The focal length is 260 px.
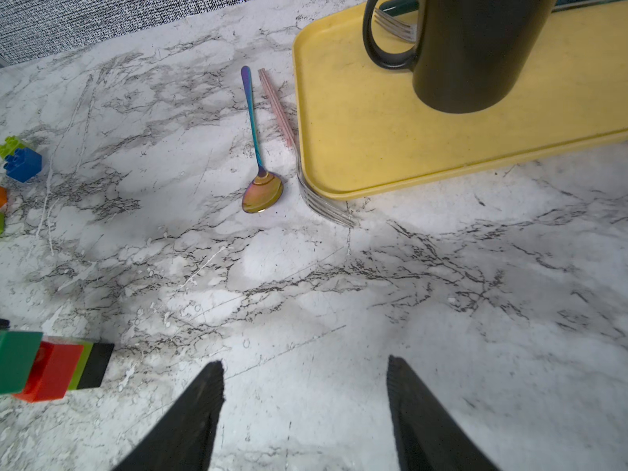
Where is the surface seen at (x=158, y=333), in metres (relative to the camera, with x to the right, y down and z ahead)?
(-0.132, 0.077, 0.220)

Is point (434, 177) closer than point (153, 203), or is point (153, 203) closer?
point (434, 177)

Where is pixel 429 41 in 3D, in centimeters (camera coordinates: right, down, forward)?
(8.6, -13.6, 19.7)

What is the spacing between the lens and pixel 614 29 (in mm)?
222

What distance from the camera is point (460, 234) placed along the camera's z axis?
0.634ft

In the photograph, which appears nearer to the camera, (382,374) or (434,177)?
(382,374)

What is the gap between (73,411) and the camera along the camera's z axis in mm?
211

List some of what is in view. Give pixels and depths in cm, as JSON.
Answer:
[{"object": "fork", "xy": [395, 24], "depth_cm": 26.8}]

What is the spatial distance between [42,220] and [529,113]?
20.52 inches

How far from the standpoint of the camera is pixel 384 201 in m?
0.22

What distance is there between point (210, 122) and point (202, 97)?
49 millimetres

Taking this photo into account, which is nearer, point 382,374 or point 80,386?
point 382,374

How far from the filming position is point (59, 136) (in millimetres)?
375

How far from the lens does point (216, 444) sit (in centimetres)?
17.9

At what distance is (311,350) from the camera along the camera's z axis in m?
0.19

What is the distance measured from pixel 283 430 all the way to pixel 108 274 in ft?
0.72

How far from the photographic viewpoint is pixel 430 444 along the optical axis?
0.07m

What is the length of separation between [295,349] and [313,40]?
0.31 metres
